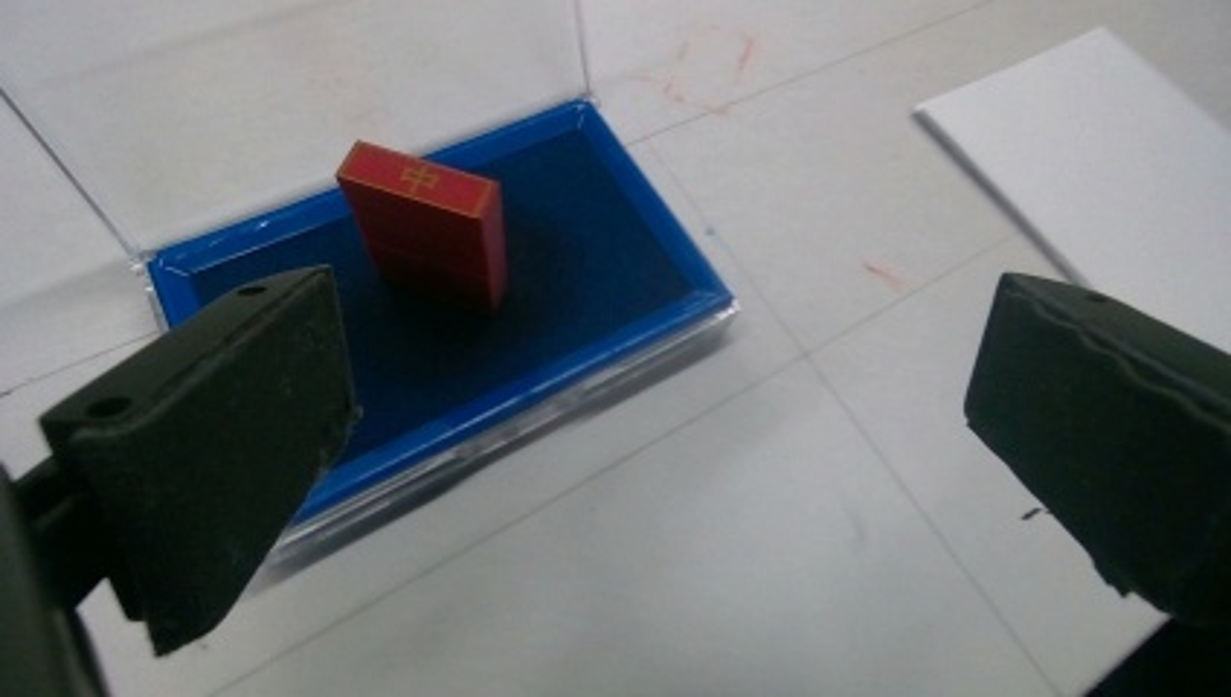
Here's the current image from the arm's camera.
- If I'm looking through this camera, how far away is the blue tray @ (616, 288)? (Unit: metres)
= 0.174
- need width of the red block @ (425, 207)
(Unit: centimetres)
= 3.5
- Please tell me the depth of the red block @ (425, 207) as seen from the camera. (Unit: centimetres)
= 13.3
